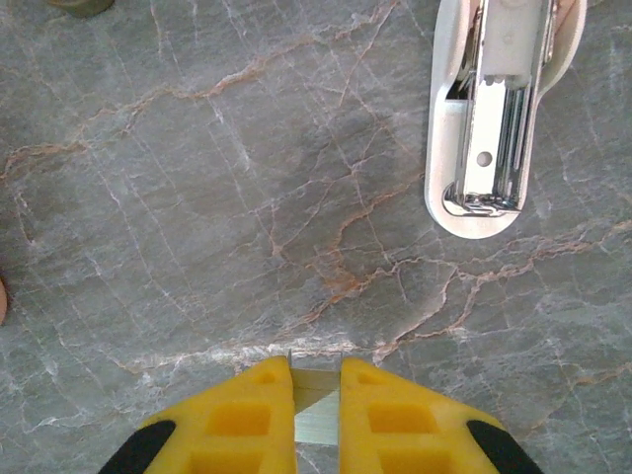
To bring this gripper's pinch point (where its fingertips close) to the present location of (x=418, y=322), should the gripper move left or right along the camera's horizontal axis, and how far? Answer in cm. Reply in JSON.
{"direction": "right", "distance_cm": 3.2}

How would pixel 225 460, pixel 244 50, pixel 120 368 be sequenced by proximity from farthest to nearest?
1. pixel 120 368
2. pixel 244 50
3. pixel 225 460

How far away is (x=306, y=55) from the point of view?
0.11m

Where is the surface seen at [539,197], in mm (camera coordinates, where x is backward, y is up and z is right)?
(-116, 11, 66)

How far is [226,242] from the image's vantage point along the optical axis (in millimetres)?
125

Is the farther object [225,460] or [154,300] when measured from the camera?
[154,300]

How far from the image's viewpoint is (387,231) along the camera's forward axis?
0.12 metres

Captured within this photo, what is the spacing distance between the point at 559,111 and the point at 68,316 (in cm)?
17.1

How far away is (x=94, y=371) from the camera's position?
0.450 ft

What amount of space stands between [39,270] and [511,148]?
152mm

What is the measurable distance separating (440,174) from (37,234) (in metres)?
0.13

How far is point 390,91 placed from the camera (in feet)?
0.37

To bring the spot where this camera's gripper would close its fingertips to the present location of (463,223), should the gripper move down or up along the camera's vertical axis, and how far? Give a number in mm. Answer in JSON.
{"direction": "up", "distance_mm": 38}

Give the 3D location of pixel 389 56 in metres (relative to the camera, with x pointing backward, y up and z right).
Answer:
(-0.111, 0.051, 0.020)

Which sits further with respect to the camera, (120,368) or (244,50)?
(120,368)

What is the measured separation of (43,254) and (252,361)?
3.13 inches

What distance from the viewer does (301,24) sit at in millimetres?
111

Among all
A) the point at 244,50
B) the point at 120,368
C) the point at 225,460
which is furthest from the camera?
the point at 120,368

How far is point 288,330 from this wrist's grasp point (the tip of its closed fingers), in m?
0.04

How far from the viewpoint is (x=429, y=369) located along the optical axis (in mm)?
129

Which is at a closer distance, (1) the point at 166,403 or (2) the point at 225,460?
(2) the point at 225,460

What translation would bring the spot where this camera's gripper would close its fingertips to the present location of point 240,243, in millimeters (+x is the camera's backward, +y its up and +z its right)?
(-31, 32, -26)

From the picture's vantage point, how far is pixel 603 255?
0.387ft

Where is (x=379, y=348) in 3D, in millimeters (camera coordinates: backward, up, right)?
(-128, -38, 20)

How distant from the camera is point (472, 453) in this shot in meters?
0.06

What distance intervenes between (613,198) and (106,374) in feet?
0.58

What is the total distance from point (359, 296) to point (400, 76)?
0.07 m
